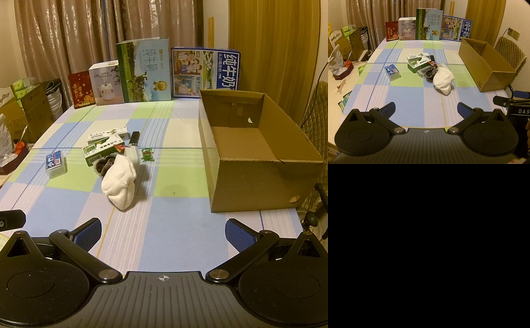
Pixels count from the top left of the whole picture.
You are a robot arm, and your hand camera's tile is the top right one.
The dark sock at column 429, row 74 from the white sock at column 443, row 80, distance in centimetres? 7.9
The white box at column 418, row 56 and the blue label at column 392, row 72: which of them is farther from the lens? white box
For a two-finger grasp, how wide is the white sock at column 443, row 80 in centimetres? 7.6
